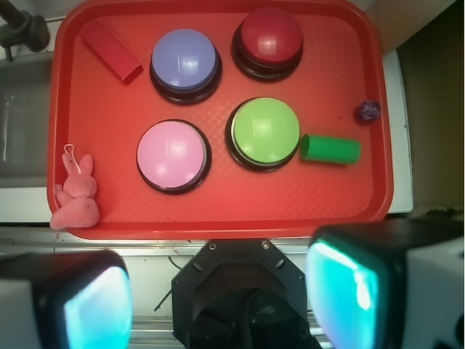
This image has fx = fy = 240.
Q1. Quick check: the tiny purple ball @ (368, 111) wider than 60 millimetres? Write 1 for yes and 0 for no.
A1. 0

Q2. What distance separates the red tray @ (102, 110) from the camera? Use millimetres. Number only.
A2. 292

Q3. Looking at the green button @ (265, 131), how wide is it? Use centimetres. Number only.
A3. 7.3

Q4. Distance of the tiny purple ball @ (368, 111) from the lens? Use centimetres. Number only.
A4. 27.4

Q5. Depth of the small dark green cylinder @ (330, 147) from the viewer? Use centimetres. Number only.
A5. 26.4

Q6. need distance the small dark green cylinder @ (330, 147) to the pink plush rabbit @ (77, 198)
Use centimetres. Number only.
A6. 28.8

